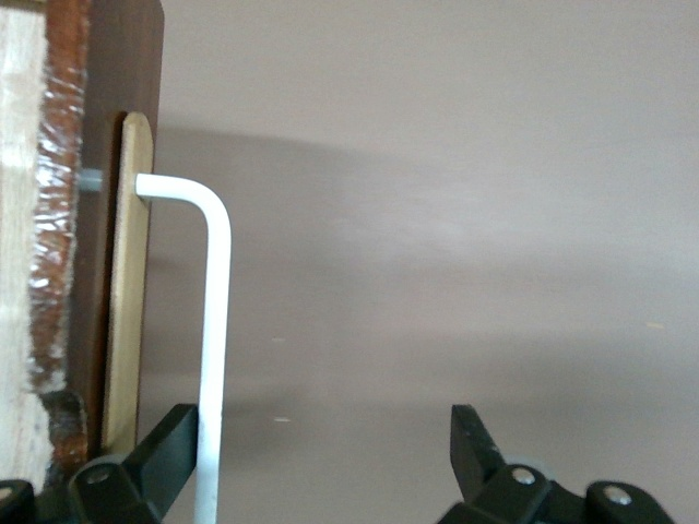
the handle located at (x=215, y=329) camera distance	0.138 meters.
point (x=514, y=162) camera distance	0.331 meters.
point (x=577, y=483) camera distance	0.334 meters.
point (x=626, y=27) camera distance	0.356 meters.
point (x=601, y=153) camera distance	0.347 meters.
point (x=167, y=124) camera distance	0.281 meters.
